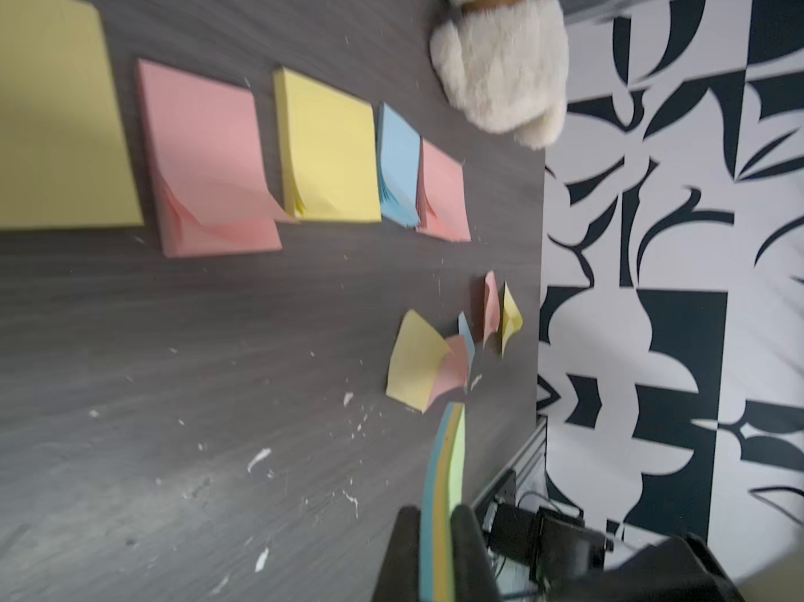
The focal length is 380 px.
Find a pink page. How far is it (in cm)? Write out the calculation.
Pixel: (442, 206)
Endpoints: (442, 151), (444, 239)
Apparent span = √((444 − 442)² + (239 − 151)²) = 88 px
Real span ≈ 8.1 cm
Distance = focal length × real span ÷ apparent span = 380 × 8.1 ÷ 88 = 35.0 cm
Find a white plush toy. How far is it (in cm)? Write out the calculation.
Pixel: (499, 51)
Endpoints: (434, 66), (568, 66)
Apparent span = 568 − 434 = 134 px
Real span ≈ 12.6 cm
Distance = focal length × real span ÷ apparent span = 380 × 12.6 ÷ 134 = 35.7 cm
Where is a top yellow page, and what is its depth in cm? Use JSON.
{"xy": [323, 120], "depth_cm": 23.7}
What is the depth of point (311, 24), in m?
0.236
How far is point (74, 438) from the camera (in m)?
0.151
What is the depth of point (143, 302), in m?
0.168
